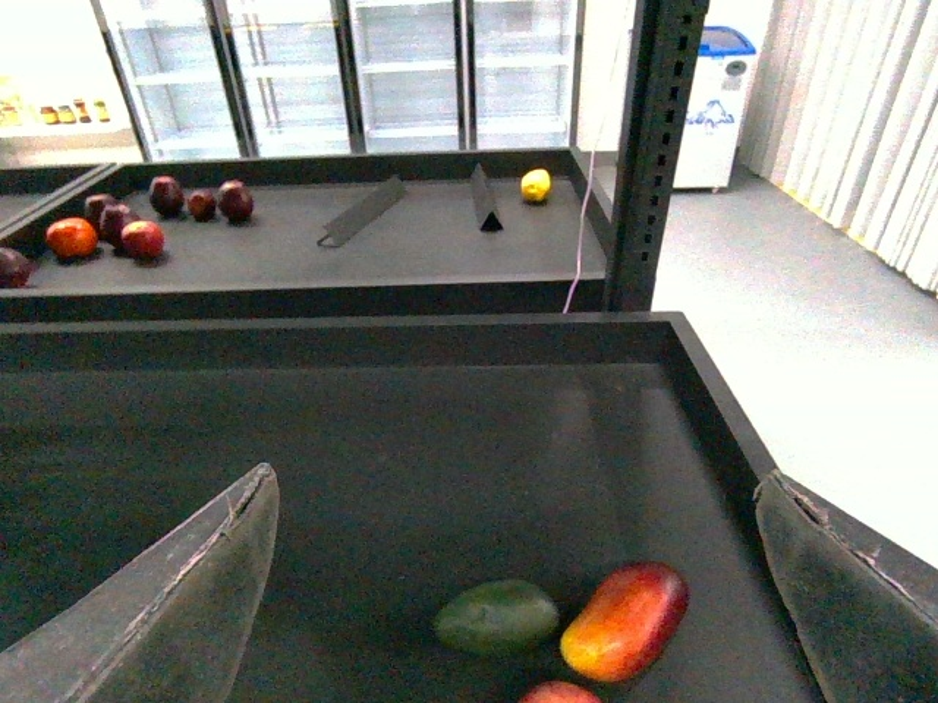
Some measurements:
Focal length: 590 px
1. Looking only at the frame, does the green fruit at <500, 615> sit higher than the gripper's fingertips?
No.
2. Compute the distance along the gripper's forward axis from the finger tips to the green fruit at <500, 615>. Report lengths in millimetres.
221 mm more.
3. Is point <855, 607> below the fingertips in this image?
Yes.
